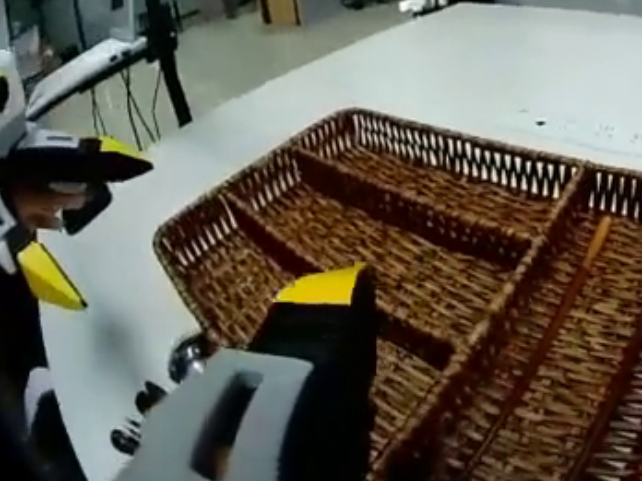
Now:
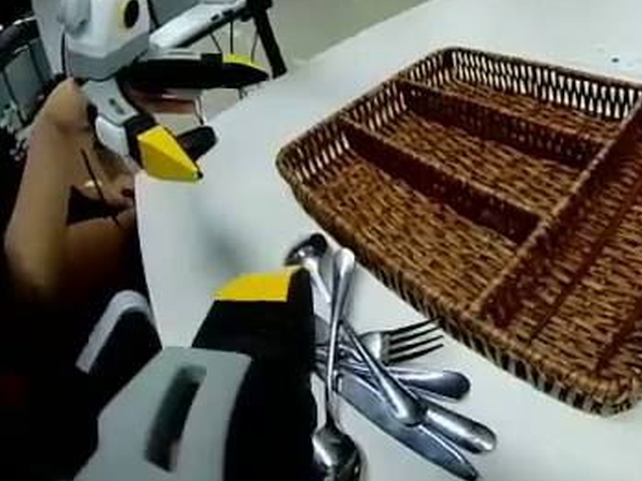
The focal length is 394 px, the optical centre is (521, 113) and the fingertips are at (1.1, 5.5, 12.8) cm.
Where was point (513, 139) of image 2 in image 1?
[421, 226]
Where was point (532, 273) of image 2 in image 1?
[450, 407]
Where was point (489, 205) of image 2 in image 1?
[388, 322]
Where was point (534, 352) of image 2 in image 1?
out of view
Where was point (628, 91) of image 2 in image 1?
[558, 166]
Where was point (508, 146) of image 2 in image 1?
[415, 235]
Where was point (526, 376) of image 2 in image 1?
out of view
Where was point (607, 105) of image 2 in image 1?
[534, 182]
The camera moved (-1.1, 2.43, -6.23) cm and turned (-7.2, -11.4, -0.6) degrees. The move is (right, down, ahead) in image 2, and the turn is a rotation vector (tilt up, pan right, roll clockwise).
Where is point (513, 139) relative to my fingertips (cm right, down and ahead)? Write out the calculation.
In image 1: (421, 226)
Lens distortion: too large to triangulate
Depth ≈ 35.6 cm
Right of the camera = (x - centre x) * depth / focal length = (513 - 521) * 35.6 / 394 = -0.7 cm
Down from the camera = (y - centre y) * depth / focal length = (139 - 113) * 35.6 / 394 = 2.3 cm
From the fingertips = (right, down, depth) - fingertips = (-0.7, 2.3, 35.6) - (1.1, 5.5, 12.8) = (-1.8, -3.2, 22.8) cm
Would closing now pinch that exact spot? no
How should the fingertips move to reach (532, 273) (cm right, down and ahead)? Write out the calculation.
In image 1: (450, 407)
Lens distortion: too large to triangulate
Depth ≈ 23.0 cm
Right of the camera ≈ 0.7 cm
Down from the camera ≈ 10.0 cm
From the fingertips = (right, down, depth) - fingertips = (0.7, 10.0, 23.0) - (1.1, 5.5, 12.8) = (-0.4, 4.5, 10.2) cm
Would closing now pinch that exact spot? no
